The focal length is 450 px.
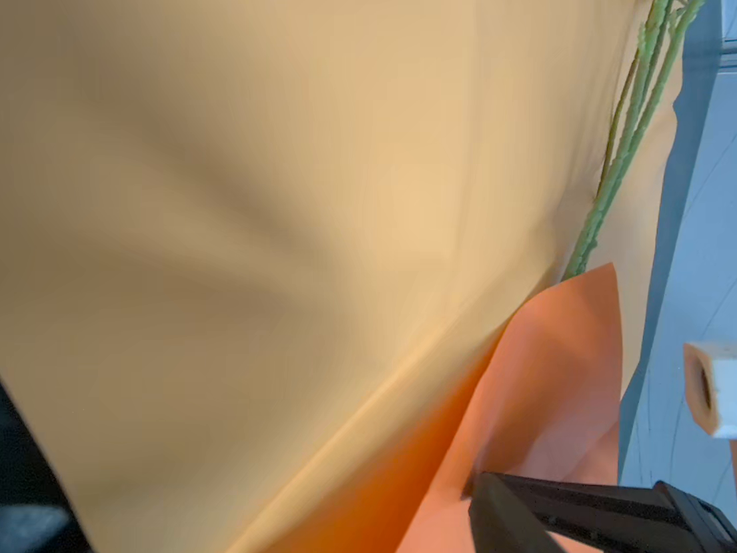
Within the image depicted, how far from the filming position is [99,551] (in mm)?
75

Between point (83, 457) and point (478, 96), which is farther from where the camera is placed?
point (478, 96)

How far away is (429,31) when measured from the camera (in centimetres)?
11.7

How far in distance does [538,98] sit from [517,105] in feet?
0.061

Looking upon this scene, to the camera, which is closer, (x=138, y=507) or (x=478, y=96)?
(x=138, y=507)

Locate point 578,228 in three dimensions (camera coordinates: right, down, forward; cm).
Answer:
(11.5, -2.6, 27.0)

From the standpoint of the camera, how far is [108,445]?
7.8 centimetres

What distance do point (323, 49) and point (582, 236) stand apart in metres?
0.222

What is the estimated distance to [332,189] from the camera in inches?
4.10

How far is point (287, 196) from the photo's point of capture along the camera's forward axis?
96 mm

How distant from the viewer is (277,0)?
8.1 centimetres

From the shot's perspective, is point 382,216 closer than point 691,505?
Yes

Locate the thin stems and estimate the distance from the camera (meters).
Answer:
[644, 93], 0.279 meters

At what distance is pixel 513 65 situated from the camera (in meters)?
0.160

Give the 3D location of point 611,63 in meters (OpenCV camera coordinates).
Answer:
(0.129, -0.109, 0.259)

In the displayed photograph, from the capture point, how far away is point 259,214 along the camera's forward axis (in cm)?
9.2

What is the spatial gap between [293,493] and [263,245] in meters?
0.069

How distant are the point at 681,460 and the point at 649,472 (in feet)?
0.133
